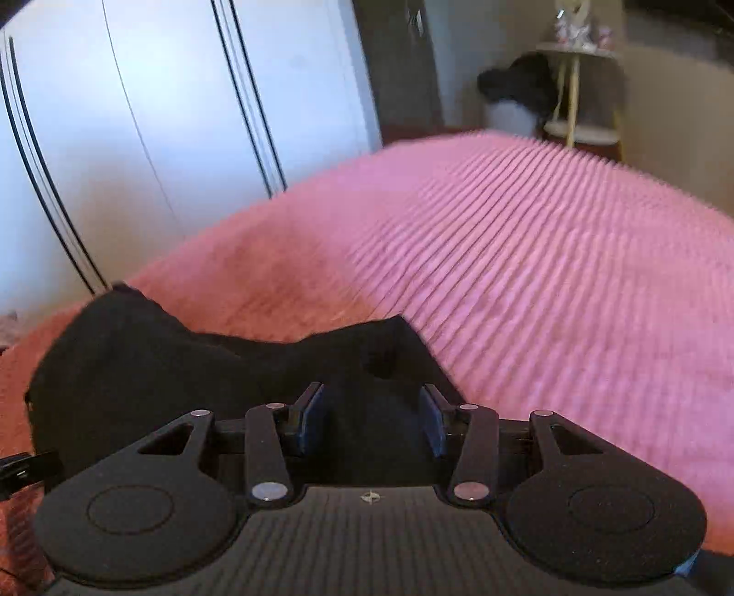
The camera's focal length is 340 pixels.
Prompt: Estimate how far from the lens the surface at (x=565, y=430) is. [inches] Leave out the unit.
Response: 3

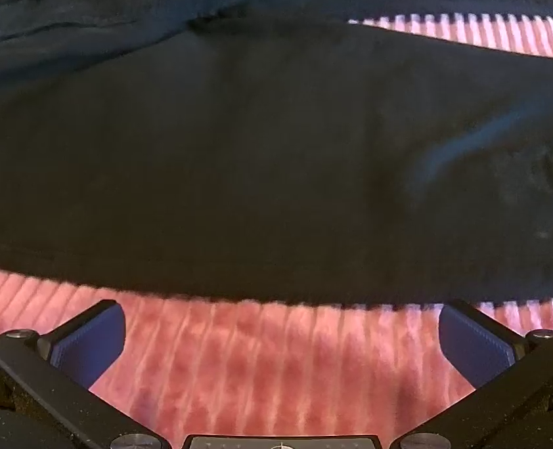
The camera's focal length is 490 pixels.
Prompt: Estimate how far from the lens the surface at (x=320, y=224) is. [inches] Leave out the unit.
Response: 12

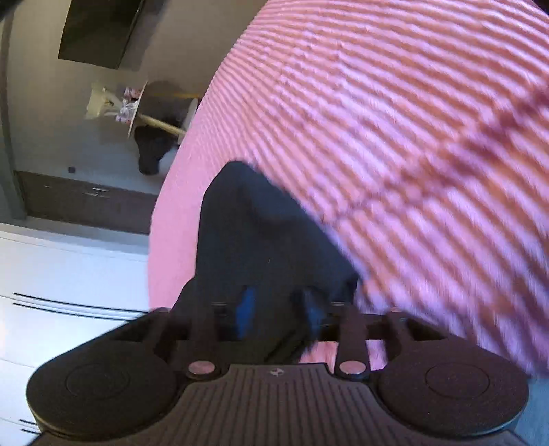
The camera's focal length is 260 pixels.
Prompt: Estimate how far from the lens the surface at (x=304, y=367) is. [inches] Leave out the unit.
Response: 2

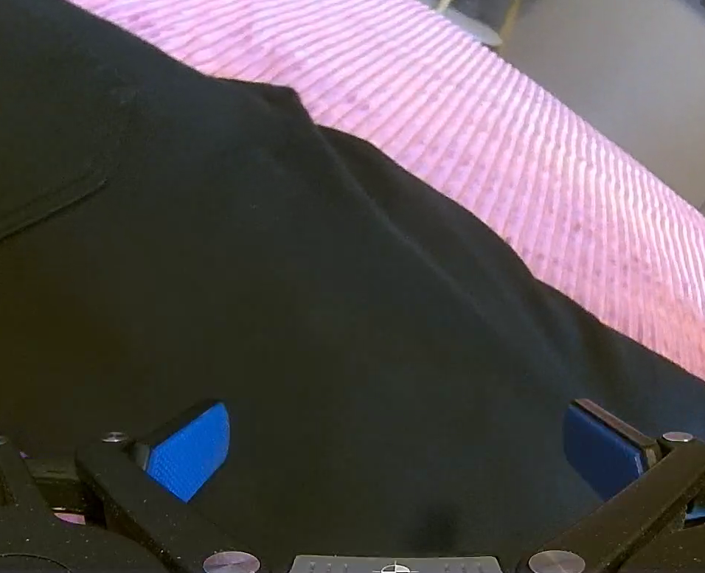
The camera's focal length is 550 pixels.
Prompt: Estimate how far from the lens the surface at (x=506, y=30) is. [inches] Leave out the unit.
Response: 82

